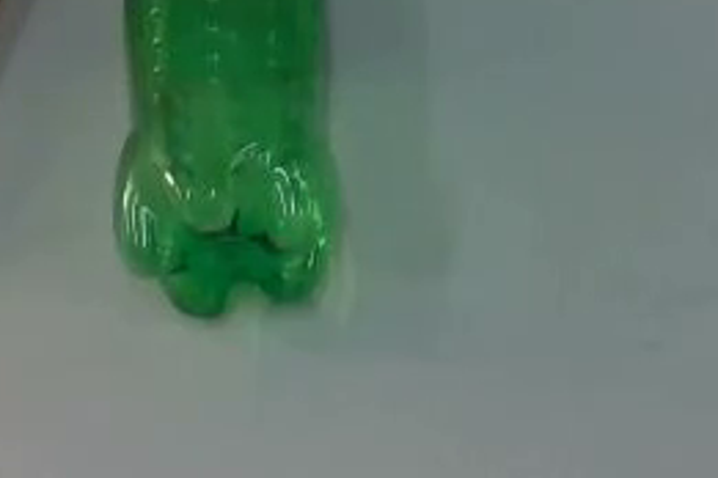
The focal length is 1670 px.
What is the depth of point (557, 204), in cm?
49.7
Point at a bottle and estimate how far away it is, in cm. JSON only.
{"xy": [226, 199], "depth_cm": 46.4}
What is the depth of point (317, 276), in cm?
48.0
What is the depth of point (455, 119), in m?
0.521
